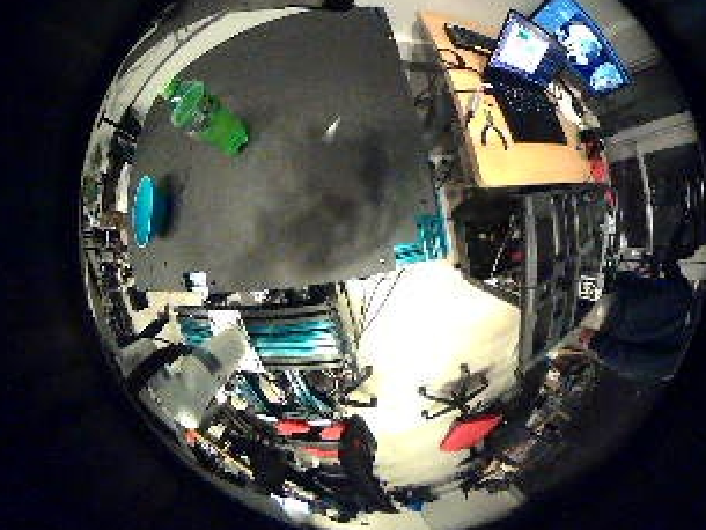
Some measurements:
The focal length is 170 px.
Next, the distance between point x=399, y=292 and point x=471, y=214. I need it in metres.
0.747 m
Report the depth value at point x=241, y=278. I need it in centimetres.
32.9 cm
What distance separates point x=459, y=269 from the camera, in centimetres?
123.0 cm
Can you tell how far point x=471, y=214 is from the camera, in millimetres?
750 mm
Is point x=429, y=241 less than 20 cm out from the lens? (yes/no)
no
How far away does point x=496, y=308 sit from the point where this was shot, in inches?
50.8 in
